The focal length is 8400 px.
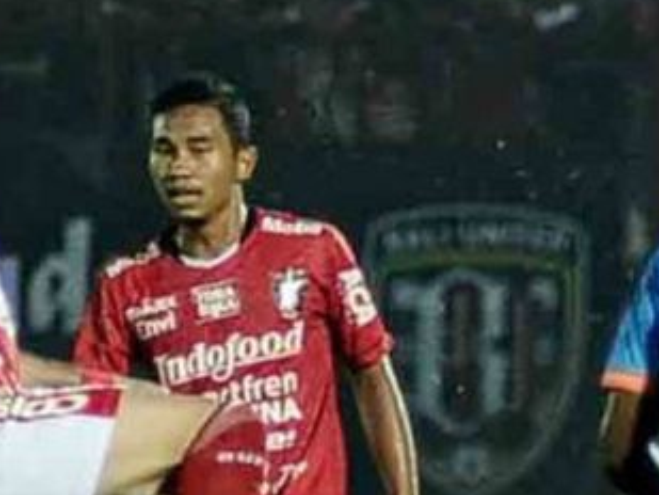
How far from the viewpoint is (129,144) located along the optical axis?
852 inches

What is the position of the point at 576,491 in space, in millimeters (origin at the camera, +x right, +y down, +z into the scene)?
(638, 630, 21669)

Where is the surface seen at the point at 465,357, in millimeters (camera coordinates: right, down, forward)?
(354, 285, 21806)

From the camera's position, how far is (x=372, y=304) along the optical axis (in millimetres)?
19896

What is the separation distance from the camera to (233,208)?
64.3 ft

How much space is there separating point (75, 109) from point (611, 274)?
145 cm

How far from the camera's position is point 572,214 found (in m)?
21.7

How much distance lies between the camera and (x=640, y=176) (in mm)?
21694

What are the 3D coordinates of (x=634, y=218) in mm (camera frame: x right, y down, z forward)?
(787, -74, 21692)

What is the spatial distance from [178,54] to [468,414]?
1.20 m

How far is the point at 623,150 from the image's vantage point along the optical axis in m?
21.7

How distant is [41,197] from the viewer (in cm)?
2165

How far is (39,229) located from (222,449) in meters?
6.99

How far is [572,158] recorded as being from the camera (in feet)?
71.3

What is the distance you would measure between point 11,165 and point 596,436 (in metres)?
1.67

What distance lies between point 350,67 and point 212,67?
358 mm

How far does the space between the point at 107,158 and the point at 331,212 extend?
1.95ft

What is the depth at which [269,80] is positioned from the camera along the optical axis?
2169 cm
